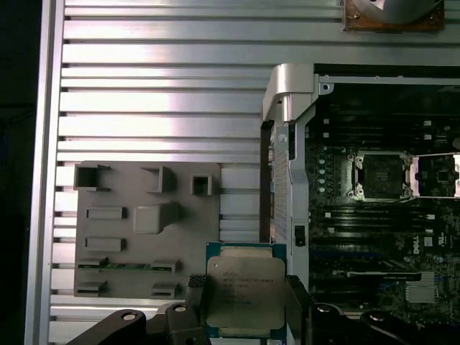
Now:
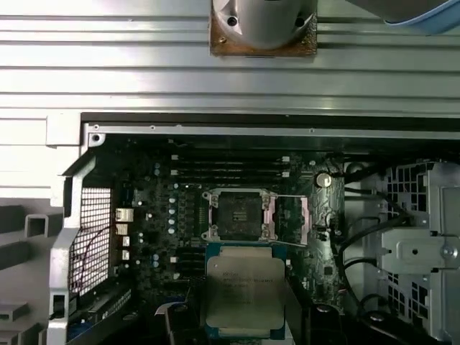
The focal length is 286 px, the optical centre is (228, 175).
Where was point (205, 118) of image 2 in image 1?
[423, 70]
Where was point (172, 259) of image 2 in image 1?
[326, 215]
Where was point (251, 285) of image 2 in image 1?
moved
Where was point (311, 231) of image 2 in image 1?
[447, 190]
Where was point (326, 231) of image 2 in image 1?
out of view
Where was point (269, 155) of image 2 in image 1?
[408, 120]
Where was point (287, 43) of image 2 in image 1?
[418, 19]
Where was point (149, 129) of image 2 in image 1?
[373, 79]
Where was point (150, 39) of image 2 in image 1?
[286, 15]
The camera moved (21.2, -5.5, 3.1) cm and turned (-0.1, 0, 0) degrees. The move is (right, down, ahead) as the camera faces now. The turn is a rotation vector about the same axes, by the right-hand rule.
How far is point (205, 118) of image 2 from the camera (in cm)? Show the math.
Same point in image 1: (423, 70)
Lens distortion: small
Corrected for the turn = (423, 70) rotated by (0.1, 0, 0) degrees = (423, 69)
Disparity in x = 423 − 205 = 218 px
Pixels from centre = 423 − 228 = 195 px
Depth = (focal length × move right − pixels from centre × move ahead) ÷ disparity = (286 × 21.2 − 195 × 3.1) ÷ 218 = (6063.2 − 604.5) ÷ 218 = 5458.7 ÷ 218 = 25.0 cm
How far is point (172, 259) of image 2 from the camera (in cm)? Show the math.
Same point in image 1: (326, 215)
Lens distortion: small
Corrected for the turn = (326, 215) rotated by (0.1, 0, 0) degrees = (326, 214)
Disparity in x = 326 − 172 = 154 px
Pixels from centre = 326 − 228 = 98 px
Depth = (focal length × move right − pixels from centre × move ahead) ÷ disparity = (286 × 21.2 − 98 × 3.1) ÷ 154 = (6063.2 − 303.8) ÷ 154 = 5759.4 ÷ 154 = 37.4 cm
